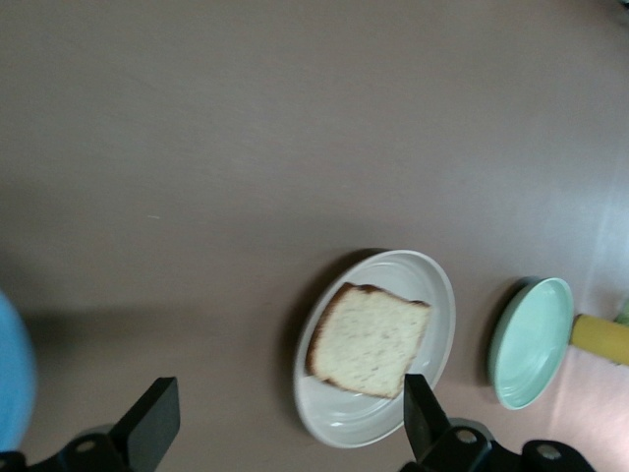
Is the slice at 370,329 to your left, gripper-wise? Write 1 for yes and 0 for no.
Answer: 0
Measure the sideways offset of the blue plate at 18,376 from the jaws. No need to be exact.
Answer: My estimate is 15 centimetres to the left.
How far must I push the gripper forward so the fingertips line up with the slice at 370,329? No need to be exact.
Answer: 19 centimetres forward.
